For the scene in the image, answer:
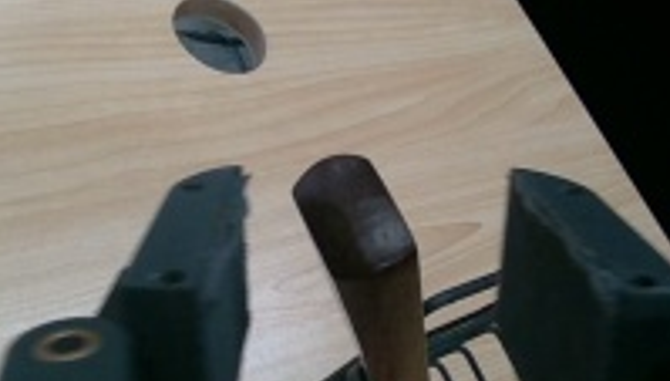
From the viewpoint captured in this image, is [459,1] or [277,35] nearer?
[277,35]

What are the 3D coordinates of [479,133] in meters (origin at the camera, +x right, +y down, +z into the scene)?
(0.084, -0.033, 0.427)

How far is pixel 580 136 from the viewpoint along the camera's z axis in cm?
47.3

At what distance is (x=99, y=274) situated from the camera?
0.896 feet

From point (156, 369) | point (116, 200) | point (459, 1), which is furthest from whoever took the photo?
point (459, 1)

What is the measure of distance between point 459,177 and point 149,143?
0.17 metres

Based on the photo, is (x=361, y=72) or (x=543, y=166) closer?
(x=361, y=72)

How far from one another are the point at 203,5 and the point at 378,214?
32.1 centimetres

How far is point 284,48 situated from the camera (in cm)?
38.8

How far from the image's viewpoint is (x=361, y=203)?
0.08 meters

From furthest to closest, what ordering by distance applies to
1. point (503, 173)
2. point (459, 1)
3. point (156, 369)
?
1. point (459, 1)
2. point (503, 173)
3. point (156, 369)

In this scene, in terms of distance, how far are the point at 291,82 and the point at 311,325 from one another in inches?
5.23

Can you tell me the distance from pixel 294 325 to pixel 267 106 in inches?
4.51

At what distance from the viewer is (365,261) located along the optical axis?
0.08 m

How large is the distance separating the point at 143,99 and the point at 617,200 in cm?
29.6

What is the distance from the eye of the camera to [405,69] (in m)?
0.43

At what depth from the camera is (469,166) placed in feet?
1.33

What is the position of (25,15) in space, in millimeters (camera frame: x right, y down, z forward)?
(-135, -76, 322)

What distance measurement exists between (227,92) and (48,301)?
137 millimetres

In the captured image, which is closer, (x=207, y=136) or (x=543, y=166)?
(x=207, y=136)

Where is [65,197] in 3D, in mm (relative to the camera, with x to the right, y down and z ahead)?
(-105, 3, 284)

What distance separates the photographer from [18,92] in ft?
0.98

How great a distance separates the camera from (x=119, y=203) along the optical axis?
294mm
